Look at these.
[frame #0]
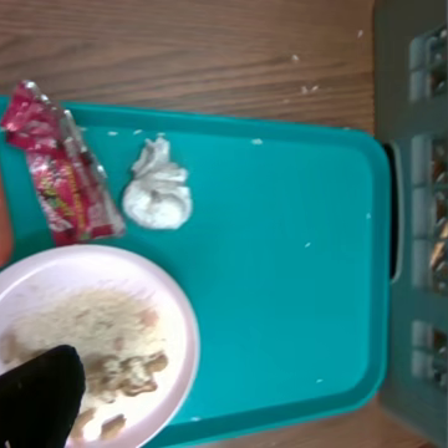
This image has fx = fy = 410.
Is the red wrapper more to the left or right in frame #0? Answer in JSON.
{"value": "left"}
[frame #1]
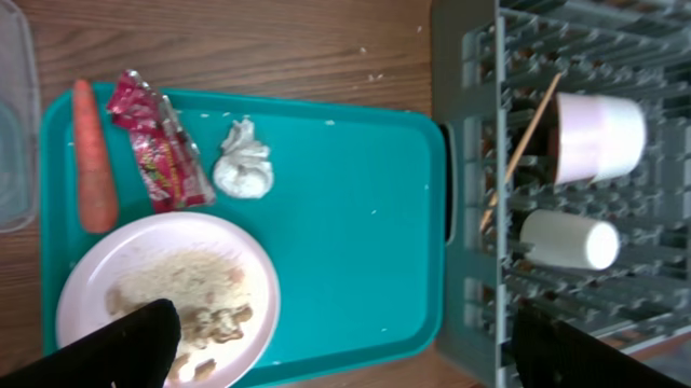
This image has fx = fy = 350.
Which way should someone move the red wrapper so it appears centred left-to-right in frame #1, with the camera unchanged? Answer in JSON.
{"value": "right"}
